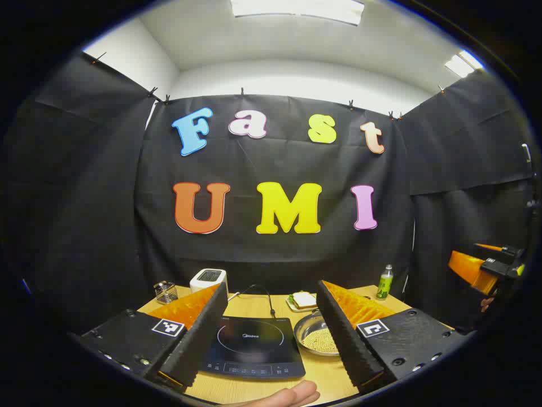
Q: What's the camera depth reading for point x=390, y=256? Answer in a sentence.
A: It's roughly 90.9 cm from the lens.
Q: What's the camera depth reading for point x=400, y=92? Answer in a sentence.
A: It's roughly 138.8 cm from the lens.
Q: What's the camera depth reading for point x=208, y=241? Answer in a sentence.
A: It's roughly 86.0 cm from the lens.
Q: What's the camera depth reading for point x=246, y=293? Answer in a sentence.
A: It's roughly 81.9 cm from the lens.
Q: What's the camera depth reading for point x=304, y=85? Answer in a sentence.
A: It's roughly 127.5 cm from the lens.
